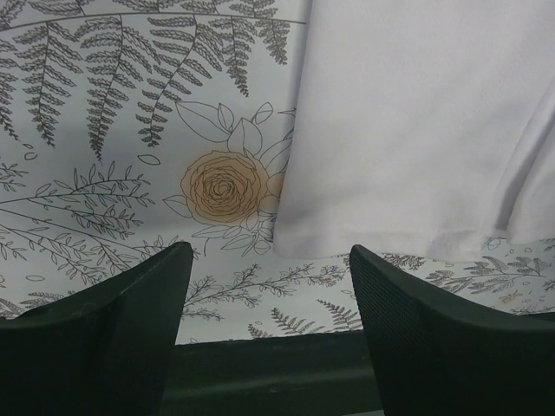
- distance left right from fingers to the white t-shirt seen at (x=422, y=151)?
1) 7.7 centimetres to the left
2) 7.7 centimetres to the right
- 2
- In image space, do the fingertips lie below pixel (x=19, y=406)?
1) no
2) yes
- 1
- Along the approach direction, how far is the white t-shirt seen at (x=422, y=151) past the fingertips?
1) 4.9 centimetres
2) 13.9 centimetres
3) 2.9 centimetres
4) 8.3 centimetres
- 1
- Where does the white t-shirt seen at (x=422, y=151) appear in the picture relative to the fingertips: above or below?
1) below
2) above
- 2
